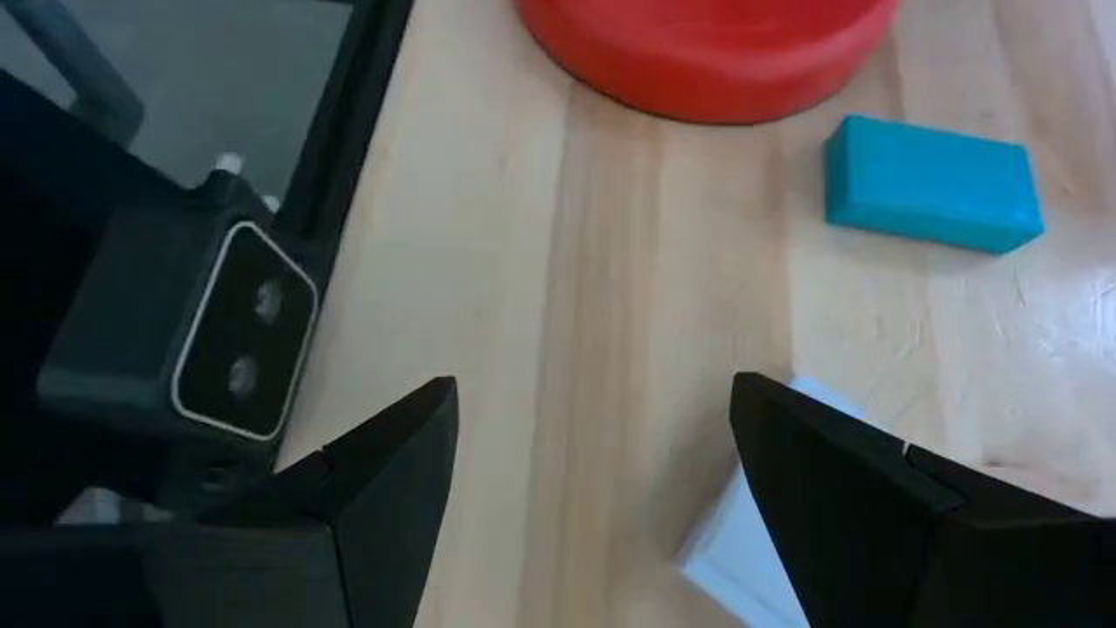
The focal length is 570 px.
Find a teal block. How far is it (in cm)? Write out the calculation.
Location: (933, 184)
Edges: (925, 240), (944, 132)
Span in the image = sqrt((944 - 925)^2 + (240 - 132)^2) = 110 px
Real span: about 3.7 cm
Depth = focal length * real span / span in the image = 570 * 3.7 / 110 = 19.2 cm
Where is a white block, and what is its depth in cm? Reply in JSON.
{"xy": [741, 545], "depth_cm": 13.7}
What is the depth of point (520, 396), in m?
0.16
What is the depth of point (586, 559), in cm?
14.8
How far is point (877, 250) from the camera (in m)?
0.19
